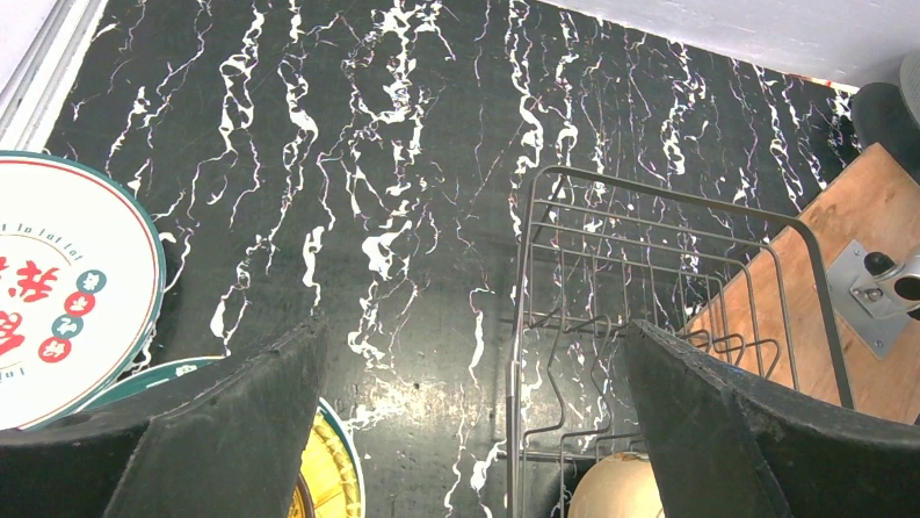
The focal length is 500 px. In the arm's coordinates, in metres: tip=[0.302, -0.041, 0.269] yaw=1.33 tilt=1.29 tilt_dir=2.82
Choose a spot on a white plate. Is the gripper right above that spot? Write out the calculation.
White plate: at (80, 243)
Going straight down, the gripper lands at: (382, 423)
Gap right in the picture ≈ -0.223 m
Gap up in the picture ≈ 0.113 m
Picture right, in the arm's axes = (cos(yaw), sin(yaw)) = (cos(1.33), sin(1.33)) = (0.238, 0.971)
Picture up, in the arm's axes = (-sin(yaw), cos(yaw)) = (-0.971, 0.238)
Move = gap right × picture right + gap up × picture up = -0.223 × (0.238, 0.971) + 0.113 × (-0.971, 0.238) = (-0.163, -0.190) m
Target = tip + move = (0.302, -0.041) + (-0.163, -0.190) = (0.139, -0.231) m
Length of the move = √((-0.163)² + (-0.190)²) = 0.250 m
Lined up (within 0.02 m)? 0.250 ≥ 0.02, so no
